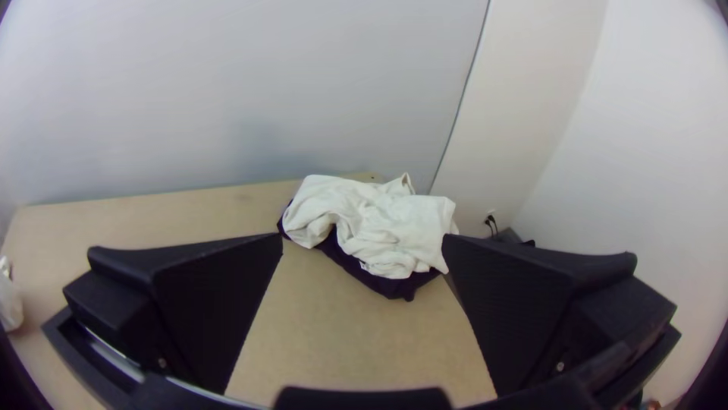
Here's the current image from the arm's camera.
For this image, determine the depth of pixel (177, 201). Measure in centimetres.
That's 44.0 centimetres.
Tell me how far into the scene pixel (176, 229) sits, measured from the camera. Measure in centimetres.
The camera is 38.7 centimetres from pixel (176, 229).
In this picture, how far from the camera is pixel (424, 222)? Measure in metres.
0.362 metres.
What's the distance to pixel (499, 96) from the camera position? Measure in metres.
Around 0.754 metres.
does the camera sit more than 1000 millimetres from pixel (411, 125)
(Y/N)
N.
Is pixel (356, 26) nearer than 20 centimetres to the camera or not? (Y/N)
N.
